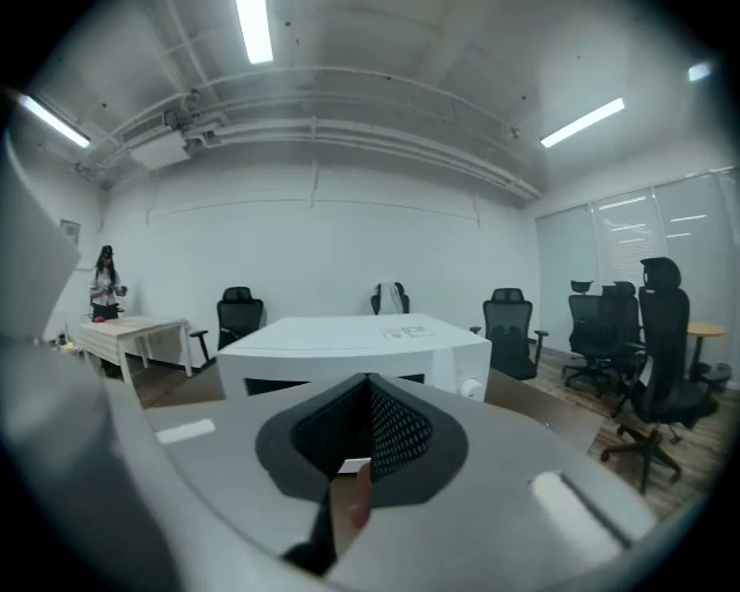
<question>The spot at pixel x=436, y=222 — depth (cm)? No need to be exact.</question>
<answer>223 cm</answer>
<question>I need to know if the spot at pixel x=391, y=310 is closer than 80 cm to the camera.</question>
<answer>no</answer>
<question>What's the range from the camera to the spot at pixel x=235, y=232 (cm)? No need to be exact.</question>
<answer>173 cm</answer>
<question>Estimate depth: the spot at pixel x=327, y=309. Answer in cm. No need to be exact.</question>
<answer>197 cm</answer>
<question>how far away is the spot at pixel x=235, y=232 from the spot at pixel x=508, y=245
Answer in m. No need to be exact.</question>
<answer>4.03 m</answer>
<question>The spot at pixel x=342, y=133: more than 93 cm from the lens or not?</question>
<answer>yes</answer>
